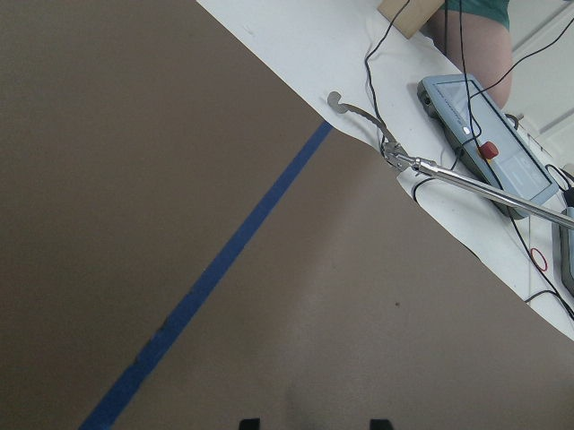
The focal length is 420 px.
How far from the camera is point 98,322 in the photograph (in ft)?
0.634

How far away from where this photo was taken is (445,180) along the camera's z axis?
0.609m

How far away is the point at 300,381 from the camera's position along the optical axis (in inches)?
9.22

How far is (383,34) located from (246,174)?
64.5 cm

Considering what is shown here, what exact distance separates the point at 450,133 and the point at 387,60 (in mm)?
176

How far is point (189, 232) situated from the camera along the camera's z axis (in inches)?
9.54

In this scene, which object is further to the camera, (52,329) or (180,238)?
(180,238)

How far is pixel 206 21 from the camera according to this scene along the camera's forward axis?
0.350m

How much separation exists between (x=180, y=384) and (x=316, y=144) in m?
0.217

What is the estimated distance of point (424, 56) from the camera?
860 mm

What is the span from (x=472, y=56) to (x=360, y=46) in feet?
1.287

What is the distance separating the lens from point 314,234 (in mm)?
295

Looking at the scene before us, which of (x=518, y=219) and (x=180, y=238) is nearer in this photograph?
(x=180, y=238)

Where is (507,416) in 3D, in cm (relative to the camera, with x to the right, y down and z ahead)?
(16.4, 14.9, 31.0)

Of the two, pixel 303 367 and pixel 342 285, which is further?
pixel 342 285

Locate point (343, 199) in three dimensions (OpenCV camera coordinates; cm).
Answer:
(4.4, -1.4, 33.0)

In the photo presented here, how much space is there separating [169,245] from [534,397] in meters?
0.315

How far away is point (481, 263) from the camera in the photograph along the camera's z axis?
395 mm

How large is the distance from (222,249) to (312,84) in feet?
1.322

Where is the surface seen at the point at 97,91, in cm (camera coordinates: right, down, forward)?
(-11.7, -7.7, 25.6)

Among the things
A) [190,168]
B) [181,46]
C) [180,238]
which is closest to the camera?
[180,238]

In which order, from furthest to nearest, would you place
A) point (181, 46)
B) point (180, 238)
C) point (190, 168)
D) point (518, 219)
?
1. point (518, 219)
2. point (181, 46)
3. point (190, 168)
4. point (180, 238)

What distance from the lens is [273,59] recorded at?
0.565 meters
